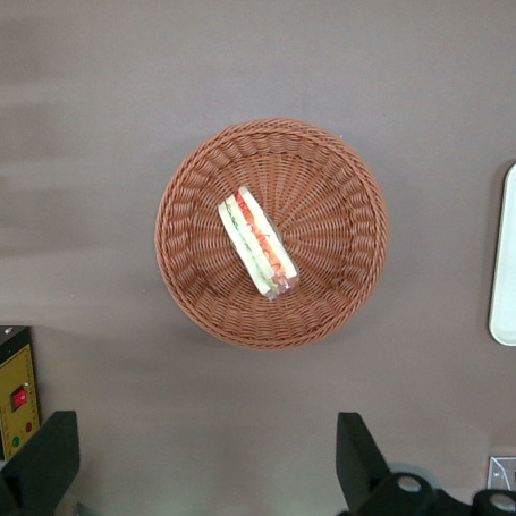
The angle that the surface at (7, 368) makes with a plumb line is 2 deg.
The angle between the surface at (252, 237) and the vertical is 49 deg.
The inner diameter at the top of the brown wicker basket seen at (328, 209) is 27.5cm.
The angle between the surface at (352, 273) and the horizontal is 55 deg.
